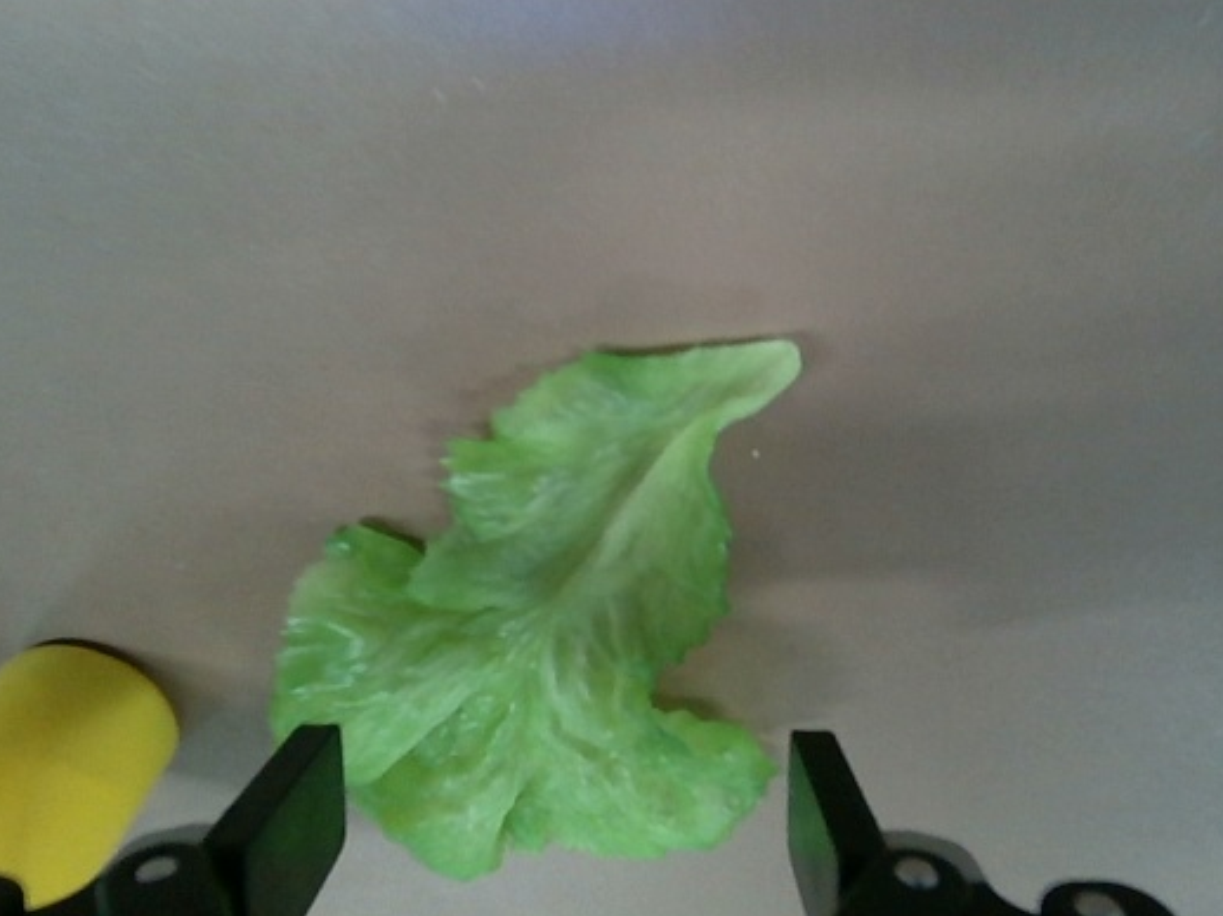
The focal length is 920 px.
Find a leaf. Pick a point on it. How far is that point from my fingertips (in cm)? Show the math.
Where the fingertips would meet: pixel (574, 764), depth: about 16.4 cm
Leaf: pixel (489, 662), depth: about 20.5 cm
Ahead = object depth - fingertip depth = 20.5 - 16.4 = 4.1 cm
Right of the fingertips: about -2.2 cm
Down from the fingertips: about -0.8 cm
Distance = sqrt(ahead^2 + right^2 + down^2) = sqrt(4.1^2 + (-2.2)^2 + (-0.8)^2) = 4.7 cm
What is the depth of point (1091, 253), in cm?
15.7
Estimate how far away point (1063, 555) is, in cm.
19.0
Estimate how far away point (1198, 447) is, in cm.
17.4
